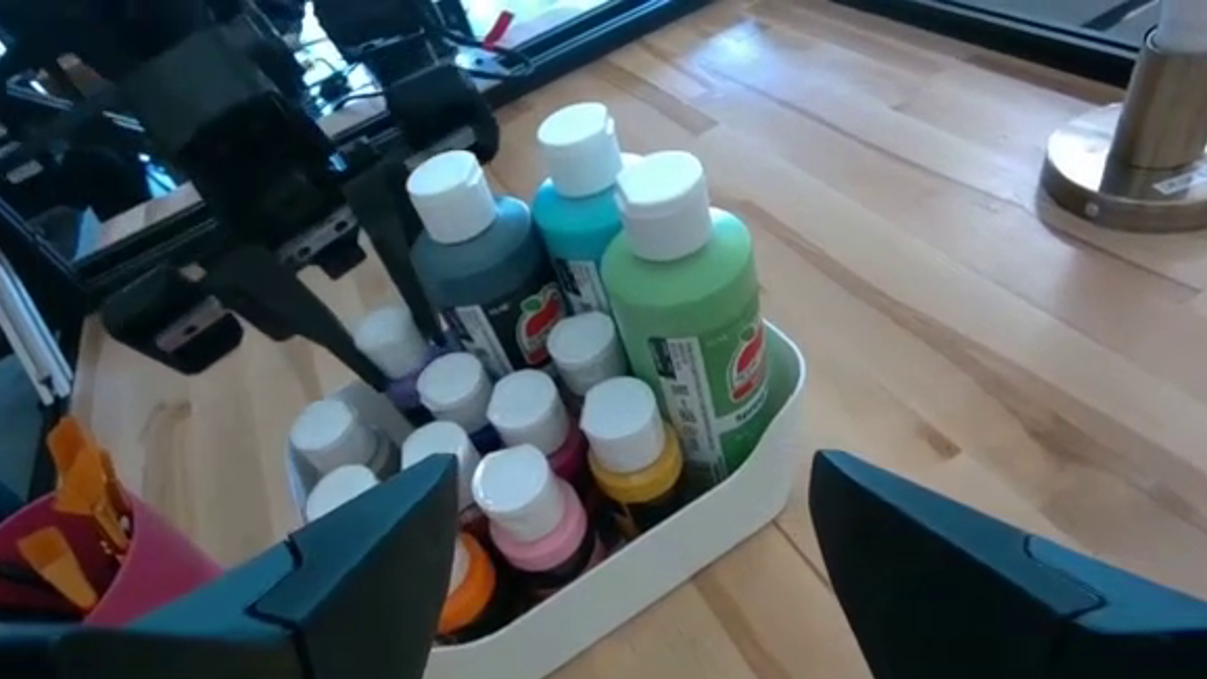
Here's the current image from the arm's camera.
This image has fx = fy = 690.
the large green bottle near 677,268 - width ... 4.6 cm.
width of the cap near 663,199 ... 2.6 cm.
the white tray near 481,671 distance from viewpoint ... 25.1 cm.
